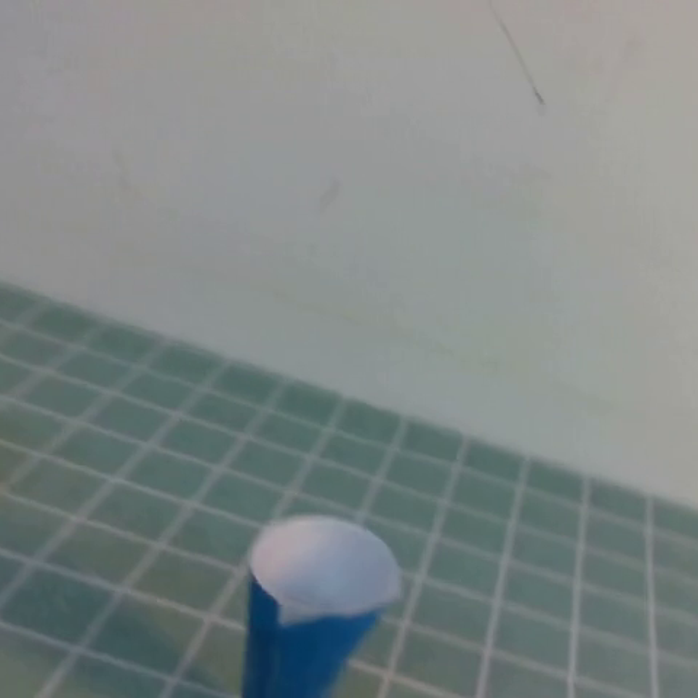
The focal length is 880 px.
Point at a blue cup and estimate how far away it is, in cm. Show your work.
Location: (325, 578)
Endpoints: (249, 605), (380, 612)
Size in the image = √((380 − 249)² + (612 − 605)²) = 131 px
Actual size ≈ 4.7 cm
Distance = focal length × actual size ÷ size in the image = 880 × 4.7 ÷ 131 = 31.6 cm
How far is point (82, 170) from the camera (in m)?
0.55
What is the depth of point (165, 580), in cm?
41.0
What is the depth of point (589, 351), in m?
0.53
